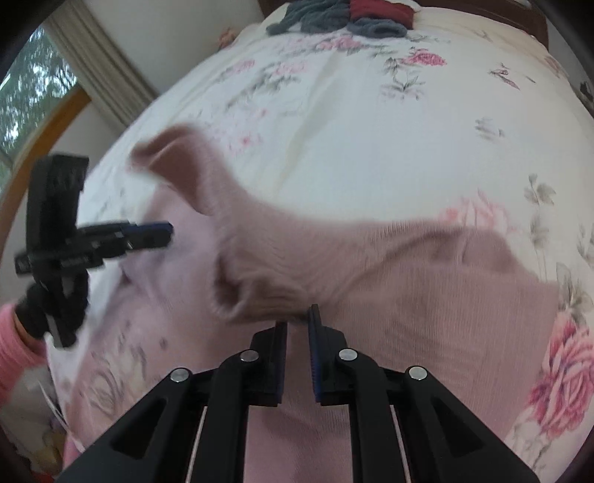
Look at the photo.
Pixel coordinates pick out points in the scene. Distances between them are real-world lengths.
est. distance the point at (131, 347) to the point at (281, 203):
25.7 cm
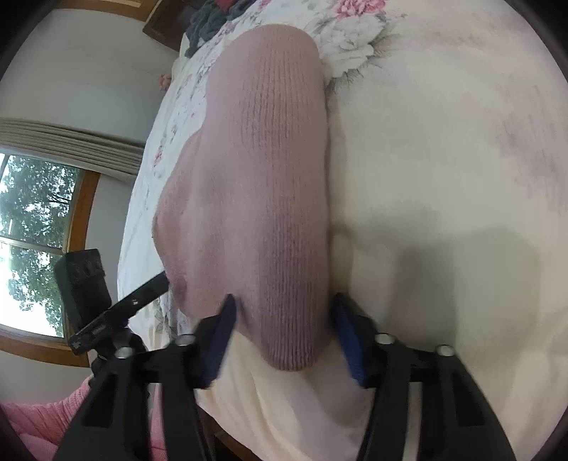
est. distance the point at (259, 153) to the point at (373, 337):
10.5 cm
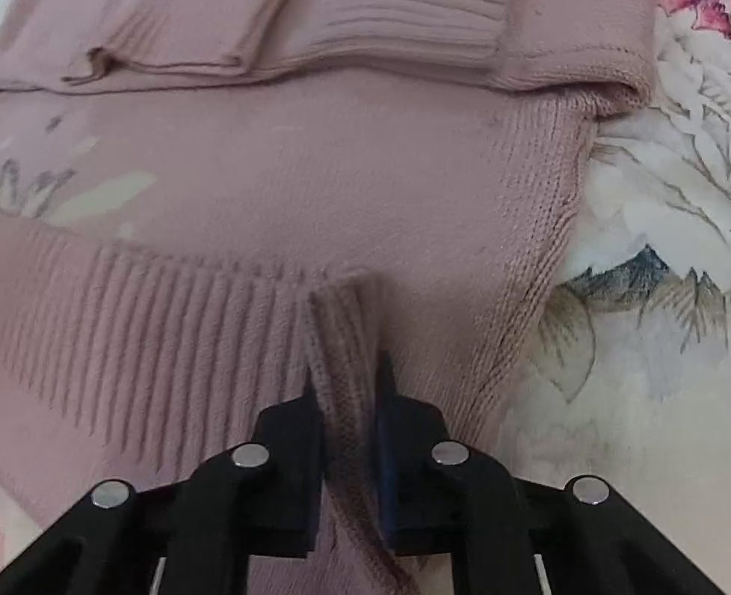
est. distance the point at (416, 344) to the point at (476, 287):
2.3 cm
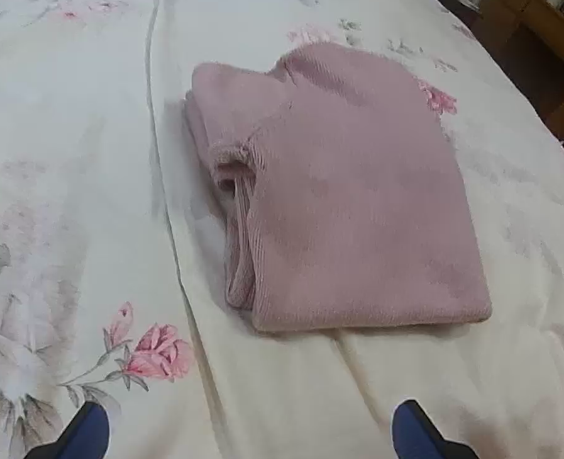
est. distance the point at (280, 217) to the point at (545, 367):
30.6 cm
